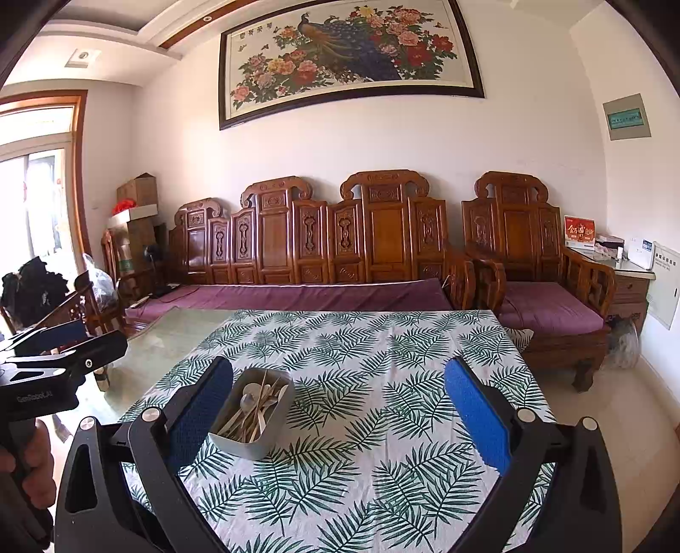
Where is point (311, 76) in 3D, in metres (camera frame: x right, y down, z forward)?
(-0.173, -1.358, 1.279)

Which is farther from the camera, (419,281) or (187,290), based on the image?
(187,290)

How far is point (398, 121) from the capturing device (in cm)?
130.8

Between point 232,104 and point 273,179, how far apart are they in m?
0.72

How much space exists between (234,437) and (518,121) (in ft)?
6.52

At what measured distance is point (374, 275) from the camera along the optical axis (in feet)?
4.92

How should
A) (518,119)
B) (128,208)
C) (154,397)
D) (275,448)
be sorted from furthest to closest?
(128,208)
(518,119)
(154,397)
(275,448)

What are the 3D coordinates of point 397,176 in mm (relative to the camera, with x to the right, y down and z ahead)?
(335, -633, 1383)

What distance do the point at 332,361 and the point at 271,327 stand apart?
294 mm

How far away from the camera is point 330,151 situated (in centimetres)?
145.9

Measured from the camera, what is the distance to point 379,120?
4.363ft

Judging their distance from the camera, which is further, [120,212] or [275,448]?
[120,212]

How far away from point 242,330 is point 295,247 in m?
0.85

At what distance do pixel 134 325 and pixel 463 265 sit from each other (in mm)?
1983

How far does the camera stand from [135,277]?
5.023 feet

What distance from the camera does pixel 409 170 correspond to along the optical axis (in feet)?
4.46

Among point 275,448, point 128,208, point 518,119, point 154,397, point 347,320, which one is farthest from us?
point 128,208

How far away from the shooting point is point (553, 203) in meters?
1.18

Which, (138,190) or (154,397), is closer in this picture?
(154,397)

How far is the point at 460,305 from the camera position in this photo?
100.1 cm

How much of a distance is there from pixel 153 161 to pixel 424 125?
2238mm

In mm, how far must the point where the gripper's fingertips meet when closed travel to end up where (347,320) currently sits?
731

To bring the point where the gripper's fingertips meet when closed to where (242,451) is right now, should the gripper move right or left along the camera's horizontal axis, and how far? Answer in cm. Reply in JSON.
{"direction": "left", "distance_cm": 16.6}

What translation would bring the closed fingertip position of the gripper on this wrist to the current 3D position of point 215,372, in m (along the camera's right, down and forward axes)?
(-0.054, 0.000, -0.029)

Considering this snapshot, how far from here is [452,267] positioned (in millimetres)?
1151

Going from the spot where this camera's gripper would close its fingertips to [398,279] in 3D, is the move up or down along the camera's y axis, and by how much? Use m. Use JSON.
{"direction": "up", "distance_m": 0.080}

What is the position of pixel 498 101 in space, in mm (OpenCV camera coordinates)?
(994, -1155, 1085)
